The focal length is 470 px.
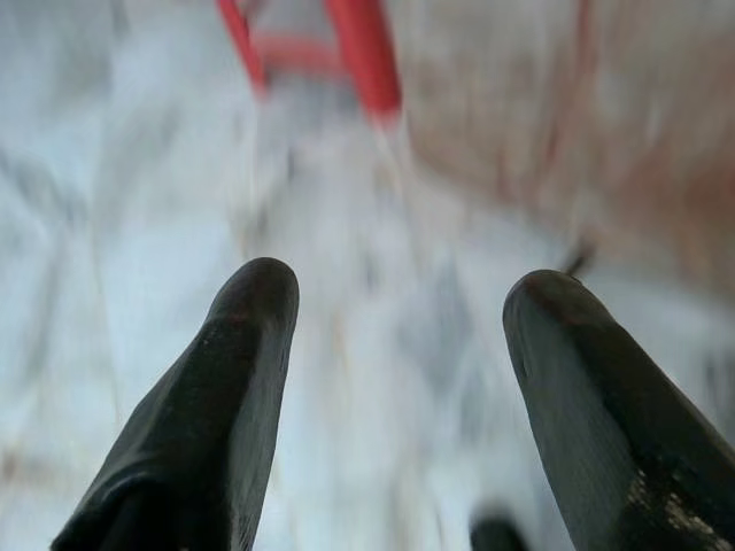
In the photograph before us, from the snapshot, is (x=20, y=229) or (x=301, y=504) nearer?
(x=301, y=504)

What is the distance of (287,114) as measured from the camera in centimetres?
93.8

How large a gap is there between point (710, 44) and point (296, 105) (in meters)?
0.81

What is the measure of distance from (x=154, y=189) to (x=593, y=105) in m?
0.88

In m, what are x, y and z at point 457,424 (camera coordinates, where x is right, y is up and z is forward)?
(0.124, -0.213, 0.678)

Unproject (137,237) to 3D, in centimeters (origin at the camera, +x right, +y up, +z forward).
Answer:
(-46.6, 7.9, 92.4)

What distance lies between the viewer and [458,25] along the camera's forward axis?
321 millimetres

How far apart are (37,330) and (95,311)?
13.6 cm

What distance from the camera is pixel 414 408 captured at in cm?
70.0

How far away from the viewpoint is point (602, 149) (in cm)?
34.0

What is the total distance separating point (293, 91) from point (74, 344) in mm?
654

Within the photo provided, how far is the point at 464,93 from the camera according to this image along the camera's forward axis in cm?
37.7

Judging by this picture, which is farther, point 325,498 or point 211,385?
point 325,498

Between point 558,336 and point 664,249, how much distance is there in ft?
1.26

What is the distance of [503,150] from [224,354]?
0.39 m

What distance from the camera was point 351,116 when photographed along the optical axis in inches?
35.48

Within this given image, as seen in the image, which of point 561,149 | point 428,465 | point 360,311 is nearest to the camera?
point 561,149

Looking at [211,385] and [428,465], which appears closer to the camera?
[211,385]

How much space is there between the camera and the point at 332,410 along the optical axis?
727 mm

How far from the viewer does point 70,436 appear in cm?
82.8

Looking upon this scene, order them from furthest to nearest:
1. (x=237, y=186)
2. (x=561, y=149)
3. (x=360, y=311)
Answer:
(x=237, y=186) → (x=360, y=311) → (x=561, y=149)

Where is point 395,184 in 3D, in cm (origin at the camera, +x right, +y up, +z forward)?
(4.2, 16.5, 83.6)

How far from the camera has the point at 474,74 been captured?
0.35 meters
